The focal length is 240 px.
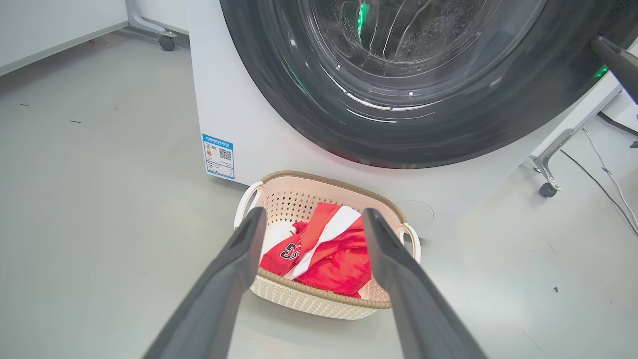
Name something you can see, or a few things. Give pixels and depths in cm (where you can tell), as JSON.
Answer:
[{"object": "basket", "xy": [319, 291]}, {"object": "caster", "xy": [548, 191], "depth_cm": 90.2}, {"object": "washing machine door", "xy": [299, 114], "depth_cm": 39.9}, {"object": "cable", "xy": [608, 175]}, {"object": "clothes", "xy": [334, 260], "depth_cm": 40.2}]

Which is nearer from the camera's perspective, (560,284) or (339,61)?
(339,61)

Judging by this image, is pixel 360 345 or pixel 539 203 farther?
pixel 539 203

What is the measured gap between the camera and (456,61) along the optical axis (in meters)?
0.34

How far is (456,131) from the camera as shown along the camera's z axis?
35.5cm

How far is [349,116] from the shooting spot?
15.16 inches

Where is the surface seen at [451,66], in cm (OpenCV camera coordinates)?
(18.8, -18.0, 34.5)

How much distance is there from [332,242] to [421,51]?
1.050 feet

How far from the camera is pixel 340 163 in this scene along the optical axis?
18.95 inches

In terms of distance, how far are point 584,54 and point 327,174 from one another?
1.308ft

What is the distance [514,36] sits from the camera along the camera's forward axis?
0.937ft

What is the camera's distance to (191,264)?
1.294 ft

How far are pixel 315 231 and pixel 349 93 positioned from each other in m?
0.22

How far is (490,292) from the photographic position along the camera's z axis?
1.862 feet

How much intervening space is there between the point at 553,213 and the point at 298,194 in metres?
1.00

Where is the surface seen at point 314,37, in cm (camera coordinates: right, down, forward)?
(-0.8, -22.0, 34.4)

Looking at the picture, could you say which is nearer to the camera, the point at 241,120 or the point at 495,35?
the point at 495,35

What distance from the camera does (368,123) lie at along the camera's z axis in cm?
38.5
